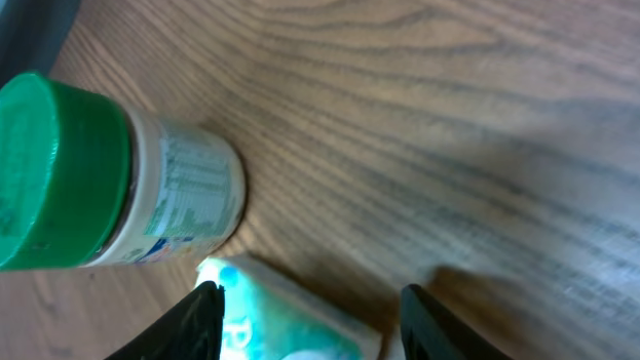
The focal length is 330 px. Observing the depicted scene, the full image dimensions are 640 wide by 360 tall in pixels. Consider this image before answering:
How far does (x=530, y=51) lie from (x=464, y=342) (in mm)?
102

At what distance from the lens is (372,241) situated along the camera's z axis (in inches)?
5.15

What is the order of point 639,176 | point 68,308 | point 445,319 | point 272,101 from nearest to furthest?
point 445,319
point 639,176
point 272,101
point 68,308

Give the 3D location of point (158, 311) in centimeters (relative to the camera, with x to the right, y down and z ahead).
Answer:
(-8.9, 7.2, 18.3)

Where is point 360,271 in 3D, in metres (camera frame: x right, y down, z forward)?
(0.016, 0.036, 0.131)

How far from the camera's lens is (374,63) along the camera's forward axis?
14.3 centimetres

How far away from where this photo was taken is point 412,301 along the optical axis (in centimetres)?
8.4

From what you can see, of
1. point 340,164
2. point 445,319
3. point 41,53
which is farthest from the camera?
point 41,53

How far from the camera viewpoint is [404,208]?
0.127m

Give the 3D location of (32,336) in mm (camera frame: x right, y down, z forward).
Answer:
(-211, 115, 244)

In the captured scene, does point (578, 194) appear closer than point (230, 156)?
Yes

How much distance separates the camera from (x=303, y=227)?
14.7 centimetres

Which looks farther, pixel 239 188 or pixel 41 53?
pixel 41 53

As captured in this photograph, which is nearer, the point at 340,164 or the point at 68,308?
the point at 340,164

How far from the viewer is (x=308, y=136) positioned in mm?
153

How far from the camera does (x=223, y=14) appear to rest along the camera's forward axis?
19.6 centimetres

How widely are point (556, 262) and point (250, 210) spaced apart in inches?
4.86

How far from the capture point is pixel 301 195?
5.91 inches

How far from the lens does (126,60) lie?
0.241m

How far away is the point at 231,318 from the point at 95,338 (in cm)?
15.0

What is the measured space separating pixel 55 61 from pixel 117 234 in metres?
0.284

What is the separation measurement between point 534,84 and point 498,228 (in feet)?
0.165

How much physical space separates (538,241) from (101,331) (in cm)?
24.0
